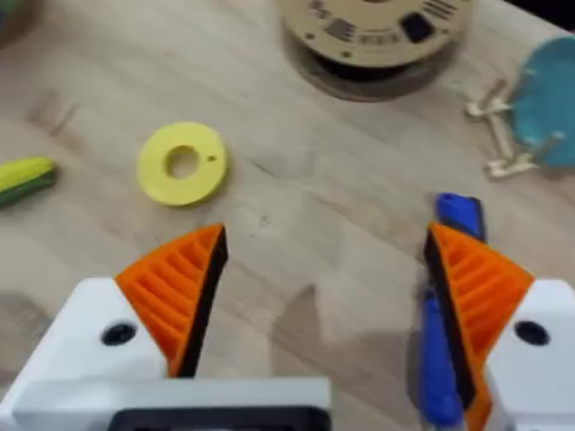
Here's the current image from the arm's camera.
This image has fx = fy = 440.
camera range to the screwdriver at (458, 218): 391 millimetres
the spot at pixel (13, 170) z-depth: 442 millimetres
the vegetable at (7, 183) distance from viewpoint: 439 millimetres
depth difference (the spot at pixel (86, 74) farther than the spot at pixel (359, 394)): 101 millimetres
est. distance the spot at pixel (181, 95) to the spot at pixel (86, 74): 111 millimetres
the spot at pixel (476, 37) to the spot at pixel (289, 341) depth separation: 62 millimetres
depth at the spot at pixel (72, 351): 143 millimetres
